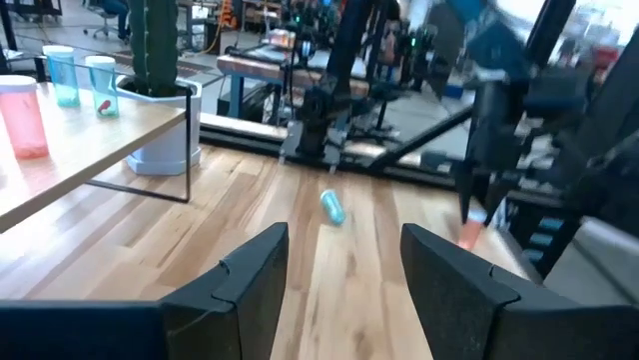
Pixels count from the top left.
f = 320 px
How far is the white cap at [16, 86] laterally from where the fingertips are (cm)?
left 24.4 centimetres
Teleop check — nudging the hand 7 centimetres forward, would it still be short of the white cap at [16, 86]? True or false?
true
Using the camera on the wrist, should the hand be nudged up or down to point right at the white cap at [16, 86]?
up
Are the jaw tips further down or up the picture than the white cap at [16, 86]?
down
